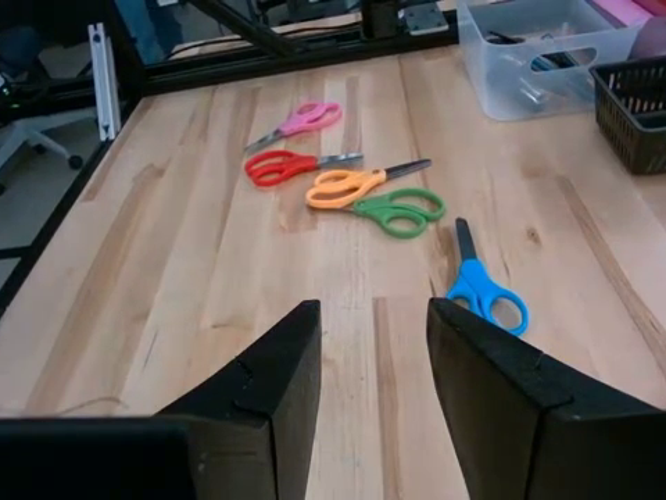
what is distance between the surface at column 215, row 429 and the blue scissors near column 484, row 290 0.295 metres
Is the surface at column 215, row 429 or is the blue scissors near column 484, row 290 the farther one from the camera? the blue scissors near column 484, row 290
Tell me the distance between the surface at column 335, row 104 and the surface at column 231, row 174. 0.159 metres
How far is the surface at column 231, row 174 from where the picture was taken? 0.482 metres
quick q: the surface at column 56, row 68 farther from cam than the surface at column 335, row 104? yes
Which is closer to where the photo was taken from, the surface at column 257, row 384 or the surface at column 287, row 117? the surface at column 257, row 384
